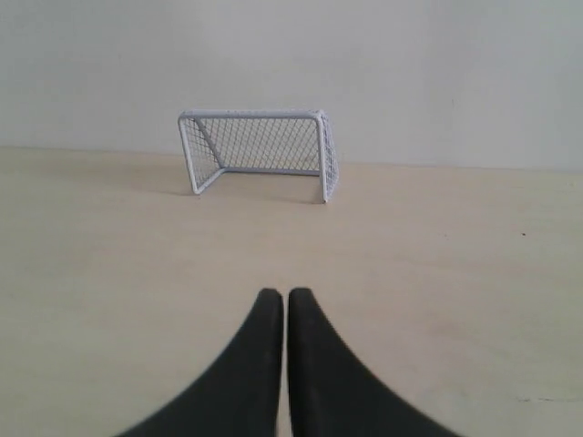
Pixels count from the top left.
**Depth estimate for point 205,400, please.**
Roughly 68 mm from the viewpoint.

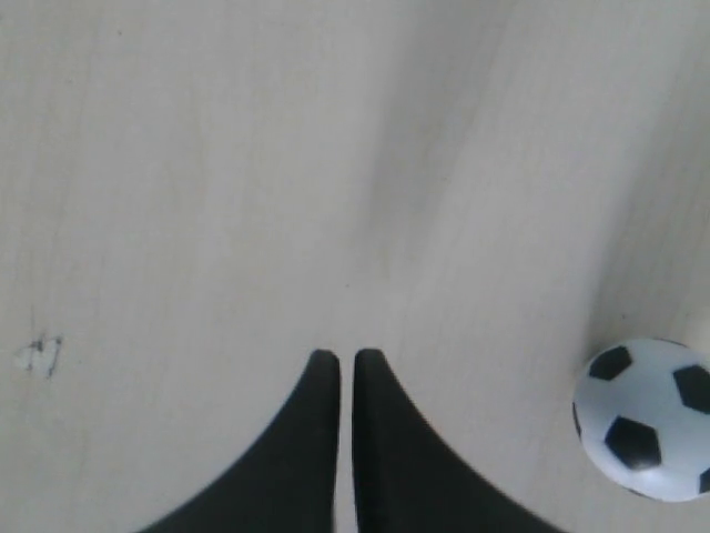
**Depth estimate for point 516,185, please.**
Roughly 138 mm from the viewpoint.

